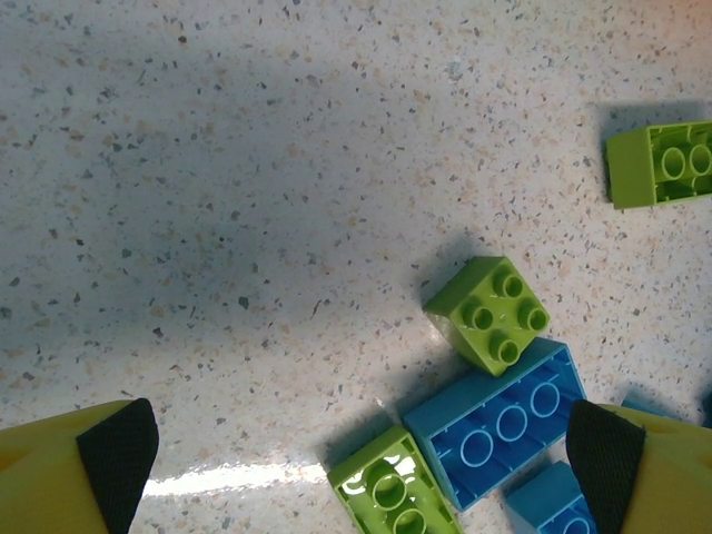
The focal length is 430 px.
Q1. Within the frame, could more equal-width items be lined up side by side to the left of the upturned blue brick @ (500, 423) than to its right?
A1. Yes.

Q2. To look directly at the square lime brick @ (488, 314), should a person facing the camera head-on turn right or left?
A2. Left.

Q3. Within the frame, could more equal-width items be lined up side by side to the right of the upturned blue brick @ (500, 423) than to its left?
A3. No.

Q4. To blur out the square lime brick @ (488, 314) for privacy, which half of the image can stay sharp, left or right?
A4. Left.

